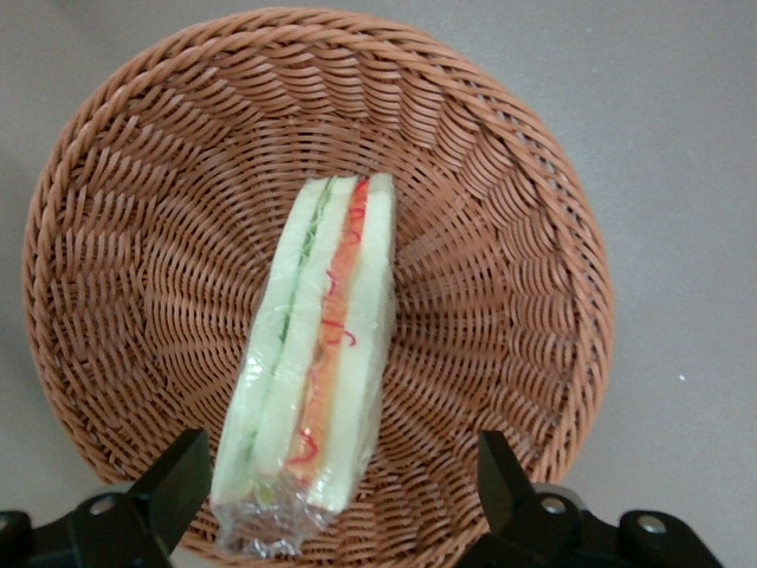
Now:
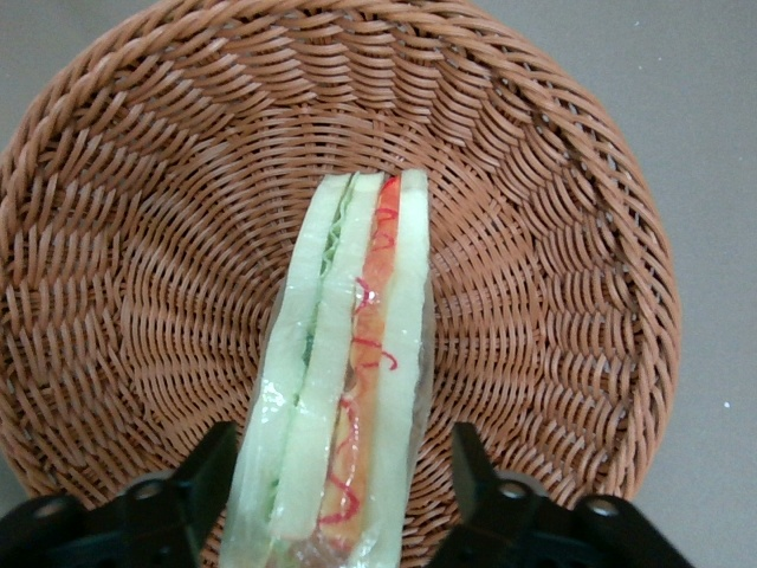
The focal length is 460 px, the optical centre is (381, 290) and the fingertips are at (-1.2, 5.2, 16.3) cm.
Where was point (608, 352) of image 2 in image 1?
[556, 330]
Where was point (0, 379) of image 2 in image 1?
[50, 355]
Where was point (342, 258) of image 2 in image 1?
[316, 253]
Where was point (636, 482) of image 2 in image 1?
[578, 442]
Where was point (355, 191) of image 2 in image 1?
[331, 193]
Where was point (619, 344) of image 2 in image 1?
[563, 324]
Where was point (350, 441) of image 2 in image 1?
[312, 402]
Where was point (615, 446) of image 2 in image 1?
[560, 413]
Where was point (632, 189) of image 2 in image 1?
[568, 190]
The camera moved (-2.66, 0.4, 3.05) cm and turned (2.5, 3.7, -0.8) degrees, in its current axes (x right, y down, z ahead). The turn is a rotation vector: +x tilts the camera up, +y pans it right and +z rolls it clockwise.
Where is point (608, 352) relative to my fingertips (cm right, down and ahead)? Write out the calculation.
Match in image 1: (556, 330)
Lens distortion: small
Corrected for the turn = (556, 330) rotated by (-2.5, -3.7, 0.8) degrees = (523, 351)
Parallax in x = 523 - 608 = -85 px
Pixels from centre = 523 - 381 = 142 px
Depth = (focal length × move right - pixels from centre × move ahead) / parallax = (460 × (-2.66) - 142 × 3.05) / (-85) = (-1223.6 - 433.1) / (-85) = -1656.7 / (-85) = 19.5 cm
Right of the camera = (x - centre x) × depth / focal length = (608 - 381) × 19.5 / 460 = 9.6 cm
Down from the camera = (y - centre y) × depth / focal length = (352 - 290) × 19.5 / 460 = 2.6 cm
Offset = (right, down, depth) - fingertips = (9.6, 2.6, 19.5) - (-1.2, 5.2, 16.3) = (10.8, -2.6, 3.2) cm
Would closing now pinch that exact spot? no
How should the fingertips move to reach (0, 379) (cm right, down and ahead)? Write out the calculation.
Match in image 1: (50, 355)
Lens distortion: small
Corrected for the turn = (50, 355) rotated by (-2.5, -3.7, 0.8) degrees = (-1, 374)
Parallax in y = 374 - 379 = -5 px, too small to triangulate
Depth ≈ 19.8 cm
Right of the camera = (x - centre x) × depth / focal length = (0 - 381) × 19.8 / 460 = -16.4 cm
Down from the camera = (y - centre y) × depth / focal length = (379 - 290) × 19.8 / 460 = 3.8 cm
Offset = (right, down, depth) - fingertips = (-16.4, 3.8, 19.8) - (-1.2, 5.2, 16.3) = (-15.2, -1.4, 3.5) cm
Would closing now pinch that exact spot? no
